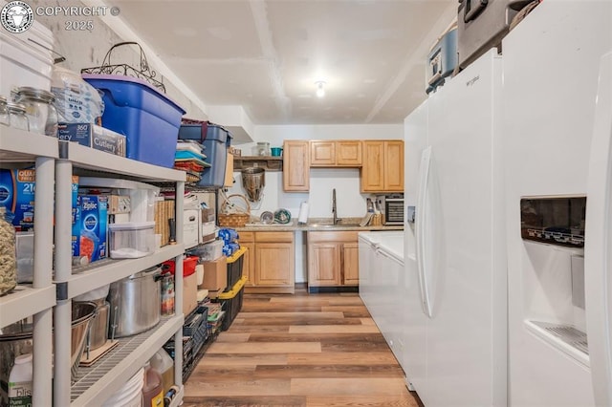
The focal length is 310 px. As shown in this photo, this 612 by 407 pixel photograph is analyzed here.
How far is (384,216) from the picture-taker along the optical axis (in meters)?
4.53

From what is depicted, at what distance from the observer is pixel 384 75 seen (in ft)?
9.77

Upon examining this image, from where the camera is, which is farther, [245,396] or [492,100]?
[245,396]

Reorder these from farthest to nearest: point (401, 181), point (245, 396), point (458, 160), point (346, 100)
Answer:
point (401, 181), point (346, 100), point (245, 396), point (458, 160)

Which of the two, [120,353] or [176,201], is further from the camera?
[176,201]

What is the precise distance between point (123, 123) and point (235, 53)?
151 centimetres

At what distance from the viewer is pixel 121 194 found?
53.9 inches

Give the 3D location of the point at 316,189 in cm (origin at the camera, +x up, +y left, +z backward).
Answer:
(21, -15, -470)

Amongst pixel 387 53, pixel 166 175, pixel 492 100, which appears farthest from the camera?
pixel 387 53

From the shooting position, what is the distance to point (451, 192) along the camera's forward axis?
1.28 metres

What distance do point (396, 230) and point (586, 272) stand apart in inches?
148

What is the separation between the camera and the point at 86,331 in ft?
3.54

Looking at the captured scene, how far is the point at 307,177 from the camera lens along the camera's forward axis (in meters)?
4.41

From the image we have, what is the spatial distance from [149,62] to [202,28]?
2.03 feet

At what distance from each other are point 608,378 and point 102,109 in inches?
66.1

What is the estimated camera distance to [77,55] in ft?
5.51

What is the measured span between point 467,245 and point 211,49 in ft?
7.61

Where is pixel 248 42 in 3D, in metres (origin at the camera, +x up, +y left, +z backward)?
(1.22, 0.44, -2.33)

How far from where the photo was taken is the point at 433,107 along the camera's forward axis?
1.46m

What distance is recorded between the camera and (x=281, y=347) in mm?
2502

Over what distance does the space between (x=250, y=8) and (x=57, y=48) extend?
3.50ft

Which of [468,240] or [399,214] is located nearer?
[468,240]

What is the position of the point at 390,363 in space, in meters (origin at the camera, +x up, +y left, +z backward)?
(-1.17, -0.62, -2.24)
